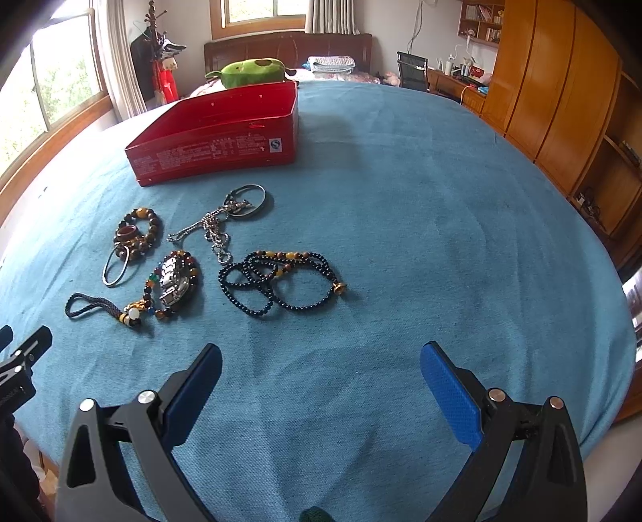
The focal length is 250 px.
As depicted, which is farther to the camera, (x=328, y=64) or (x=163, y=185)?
(x=328, y=64)

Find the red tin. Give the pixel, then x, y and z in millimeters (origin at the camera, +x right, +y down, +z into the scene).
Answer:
(217, 153), at (-131, -153, 265)

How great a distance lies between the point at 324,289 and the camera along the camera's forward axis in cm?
19.5

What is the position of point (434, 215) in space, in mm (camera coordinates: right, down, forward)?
(126, -66, 249)

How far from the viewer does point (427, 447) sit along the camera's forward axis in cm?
12.7

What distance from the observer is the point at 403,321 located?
0.181 meters

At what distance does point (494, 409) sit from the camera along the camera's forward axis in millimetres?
56

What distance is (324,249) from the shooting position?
0.216 m

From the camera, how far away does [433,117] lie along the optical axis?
0.453 metres

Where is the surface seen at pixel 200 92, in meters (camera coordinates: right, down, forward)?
(-1.146, -1.728, 1.652)

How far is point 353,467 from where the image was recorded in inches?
4.84

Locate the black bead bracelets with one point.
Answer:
(281, 281)

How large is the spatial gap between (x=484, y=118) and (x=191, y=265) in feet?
7.651

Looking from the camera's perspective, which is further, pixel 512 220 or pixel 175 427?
pixel 512 220

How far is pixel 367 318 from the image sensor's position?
182 millimetres

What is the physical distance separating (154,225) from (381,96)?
0.611m

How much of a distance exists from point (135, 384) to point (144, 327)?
0.167 feet

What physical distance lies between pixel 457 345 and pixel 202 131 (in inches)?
13.62

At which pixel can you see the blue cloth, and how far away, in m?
[441, 241], 0.227 m

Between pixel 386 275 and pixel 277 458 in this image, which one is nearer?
pixel 277 458
